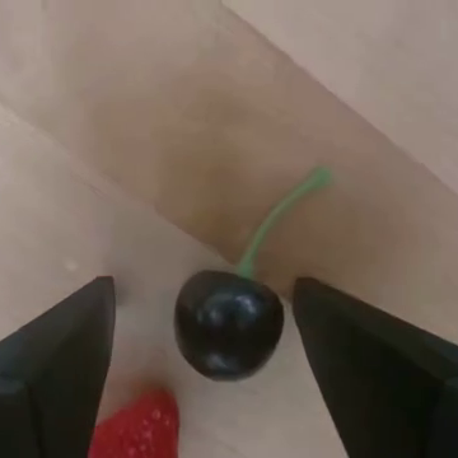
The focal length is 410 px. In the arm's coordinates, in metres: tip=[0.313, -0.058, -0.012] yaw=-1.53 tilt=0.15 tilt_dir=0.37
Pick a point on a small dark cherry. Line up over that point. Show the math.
Small dark cherry: at (229, 323)
Spot straight below the gripper: (218, 299)
Error right in the picture ≈ 0.002 m
Error up in the picture ≈ -0.001 m
Picture right, in the arm's axes = (cos(yaw), sin(yaw)) = (cos(-1.53), sin(-1.53)) = (0.041, -0.999)
Picture up, in the arm's axes = (-sin(yaw), cos(yaw)) = (0.999, 0.041)
Move = error right · picture right + error up · picture up = 0.002 · (0.041, -0.999) + (-0.001) · (0.999, 0.041) = (-0.001, -0.002) m
New position = tip + move = (0.313, -0.058) + (-0.001, -0.002) = (0.312, -0.060) m
Length of the move = √((-0.001)² + (-0.002)²) = 0.002 m
Already lined up (within 0.02 m)? 0.002 < 0.02, so yes
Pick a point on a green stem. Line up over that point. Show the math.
Green stem: at (319, 180)
Spot straight below the gripper: (218, 299)
Error right in the picture ≈ 0.025 m
Error up in the picture ≈ 0.031 m
Picture right, in the arm's axes = (cos(yaw), sin(yaw)) = (cos(-1.53), sin(-1.53)) = (0.041, -0.999)
Picture up, in the arm's axes = (-sin(yaw), cos(yaw)) = (0.999, 0.041)
Move = error right · picture right + error up · picture up = 0.025 · (0.041, -0.999) + 0.031 · (0.999, 0.041) = (0.032, -0.024) m
New position = tip + move = (0.313, -0.058) + (0.032, -0.024) = (0.345, -0.082) m
Length of the move = √(0.032² + (-0.024)²) = 0.040 m
Already lined up (within 0.02 m)? 0.040 ≥ 0.02, so no
